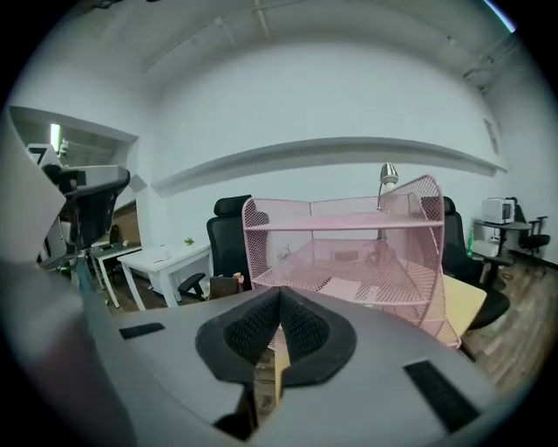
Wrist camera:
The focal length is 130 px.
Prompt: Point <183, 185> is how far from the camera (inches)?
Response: 49.5

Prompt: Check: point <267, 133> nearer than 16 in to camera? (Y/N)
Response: N

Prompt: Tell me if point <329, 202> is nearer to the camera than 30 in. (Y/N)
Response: Y

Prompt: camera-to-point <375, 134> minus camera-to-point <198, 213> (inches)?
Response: -18.9

